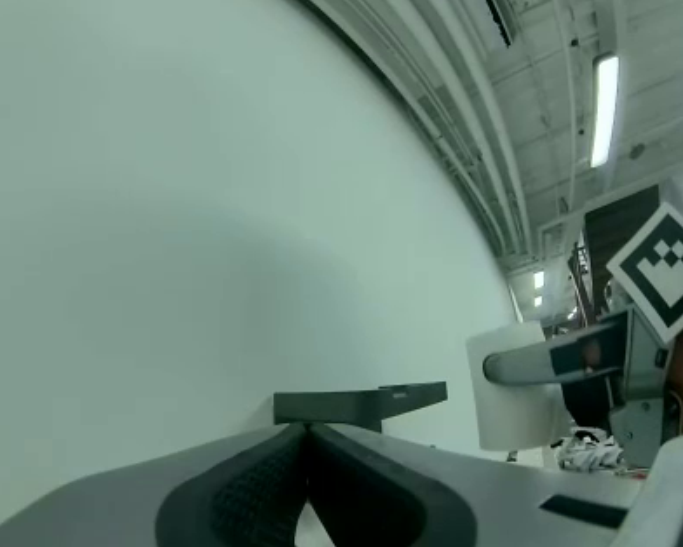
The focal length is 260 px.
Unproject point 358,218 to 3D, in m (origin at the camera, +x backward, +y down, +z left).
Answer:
(-0.469, -0.098, -0.030)

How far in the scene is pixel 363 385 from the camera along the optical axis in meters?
0.322

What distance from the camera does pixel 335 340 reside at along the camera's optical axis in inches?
12.13

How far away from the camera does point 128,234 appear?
0.531 feet

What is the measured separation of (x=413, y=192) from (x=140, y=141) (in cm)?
81.8

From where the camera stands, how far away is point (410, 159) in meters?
1.061

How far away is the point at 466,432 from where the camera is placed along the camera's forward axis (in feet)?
2.006

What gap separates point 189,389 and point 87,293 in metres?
0.100

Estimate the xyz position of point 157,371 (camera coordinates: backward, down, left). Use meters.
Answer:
(-0.148, 0.068, 0.127)

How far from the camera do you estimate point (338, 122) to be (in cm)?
58.5

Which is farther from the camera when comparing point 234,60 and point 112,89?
point 234,60

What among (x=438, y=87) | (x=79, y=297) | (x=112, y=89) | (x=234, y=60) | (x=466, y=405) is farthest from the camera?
(x=438, y=87)

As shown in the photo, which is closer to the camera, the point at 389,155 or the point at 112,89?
the point at 112,89

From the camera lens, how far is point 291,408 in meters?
0.192

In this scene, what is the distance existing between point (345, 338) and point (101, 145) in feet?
1.083

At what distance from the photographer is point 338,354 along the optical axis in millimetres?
304

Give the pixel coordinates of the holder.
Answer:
(361, 405)

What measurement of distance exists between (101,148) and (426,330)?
0.592 m
